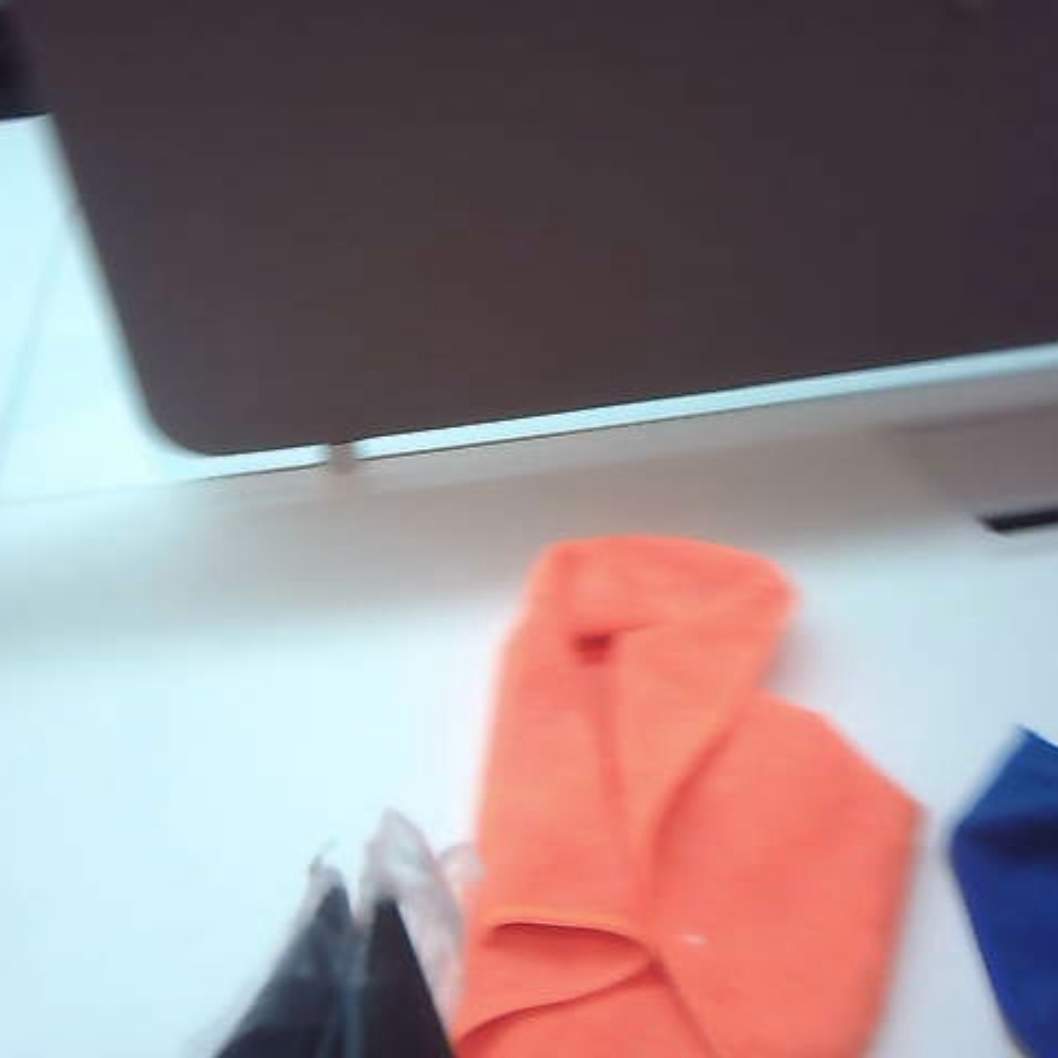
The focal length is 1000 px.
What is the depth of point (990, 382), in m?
0.607
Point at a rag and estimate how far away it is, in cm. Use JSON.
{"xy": [1050, 882], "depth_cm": 35.5}
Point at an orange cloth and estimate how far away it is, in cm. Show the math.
Pixel: (679, 814)
Endpoints: (478, 790), (918, 826)
Size in pixels = sqrt((918 - 478)^2 + (826 - 790)^2) = 441 px
Actual size ≈ 15.7 cm
Depth = focal length * actual size / size in pixels = 1000 * 15.7 / 441 = 35.6 cm
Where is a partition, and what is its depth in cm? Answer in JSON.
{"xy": [611, 199], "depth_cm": 48.8}
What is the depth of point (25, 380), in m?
0.662
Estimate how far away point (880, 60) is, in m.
0.467
